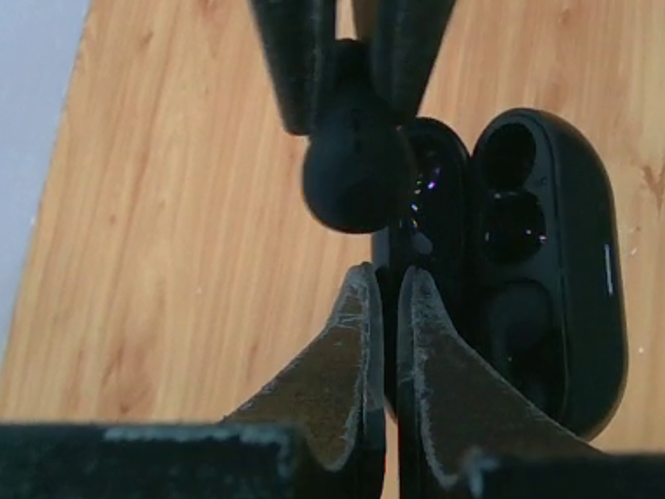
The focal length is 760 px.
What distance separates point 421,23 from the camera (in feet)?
0.281

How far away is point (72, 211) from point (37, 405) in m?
0.152

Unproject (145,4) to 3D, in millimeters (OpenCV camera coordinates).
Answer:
(-154, -204, 630)

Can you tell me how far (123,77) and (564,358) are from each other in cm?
56.1

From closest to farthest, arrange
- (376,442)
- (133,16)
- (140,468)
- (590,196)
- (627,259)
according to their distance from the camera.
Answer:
(140,468) < (376,442) < (590,196) < (627,259) < (133,16)

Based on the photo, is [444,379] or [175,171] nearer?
[444,379]

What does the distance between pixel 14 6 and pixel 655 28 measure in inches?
19.72

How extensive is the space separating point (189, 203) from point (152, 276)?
2.34 inches

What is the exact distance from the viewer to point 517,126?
14.7 centimetres

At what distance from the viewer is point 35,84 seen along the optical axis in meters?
0.646

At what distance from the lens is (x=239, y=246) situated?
1.706ft

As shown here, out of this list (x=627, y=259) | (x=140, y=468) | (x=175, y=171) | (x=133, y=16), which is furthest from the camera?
(x=133, y=16)

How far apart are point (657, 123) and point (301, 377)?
33.6 centimetres

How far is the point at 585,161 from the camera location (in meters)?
0.144

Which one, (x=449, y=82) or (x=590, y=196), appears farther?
(x=449, y=82)

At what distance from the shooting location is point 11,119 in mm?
631

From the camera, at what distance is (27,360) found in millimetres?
625

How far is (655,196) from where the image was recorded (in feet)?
1.200

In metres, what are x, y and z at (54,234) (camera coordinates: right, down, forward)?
(-0.224, -0.013, 0.636)

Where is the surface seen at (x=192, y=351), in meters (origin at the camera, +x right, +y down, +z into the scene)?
(-0.092, 0.068, 0.526)

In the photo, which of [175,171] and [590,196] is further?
[175,171]

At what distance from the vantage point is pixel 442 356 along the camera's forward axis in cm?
9.8
